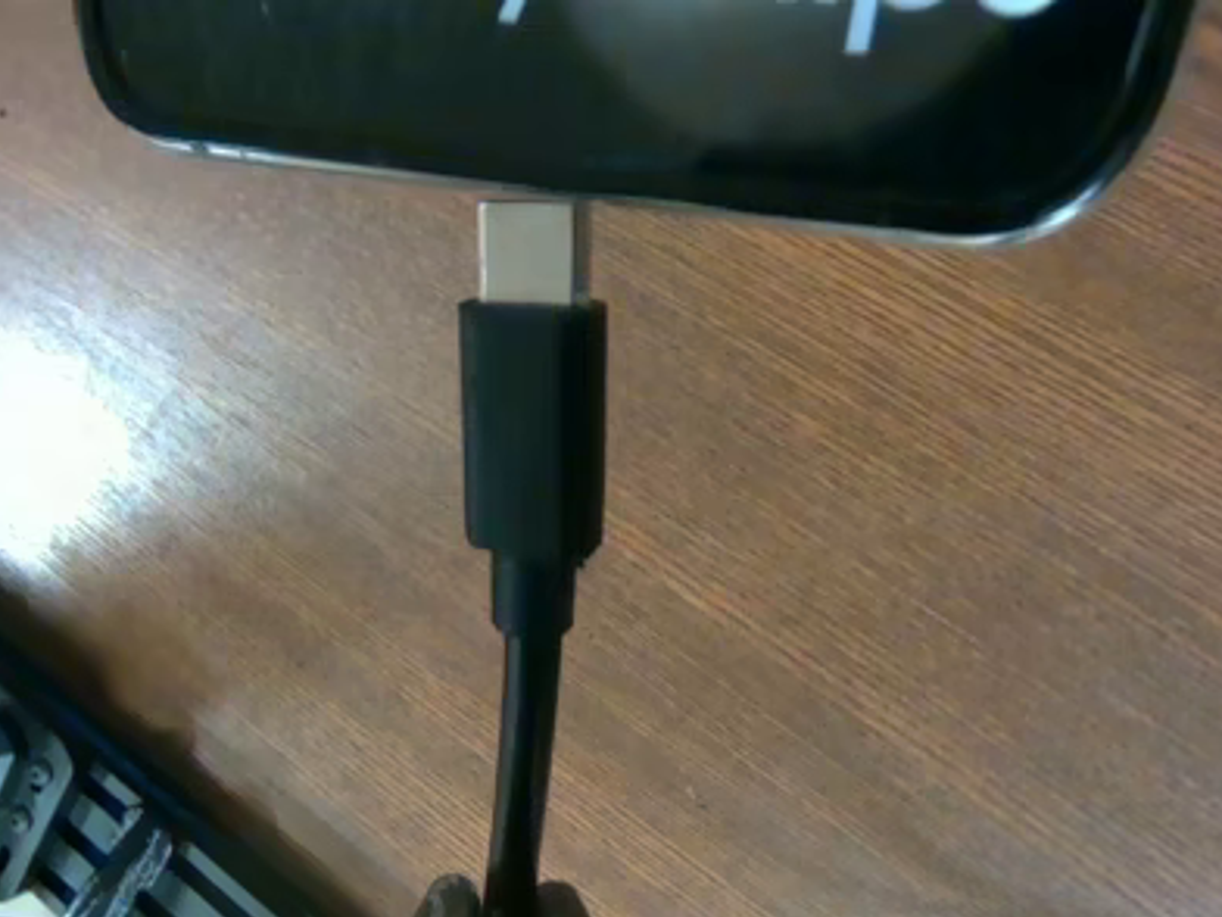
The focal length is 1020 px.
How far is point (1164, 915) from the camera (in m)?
0.248
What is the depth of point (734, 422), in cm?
28.1
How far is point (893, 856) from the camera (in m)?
0.271
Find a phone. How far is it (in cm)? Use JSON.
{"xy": [946, 120], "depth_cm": 5.4}
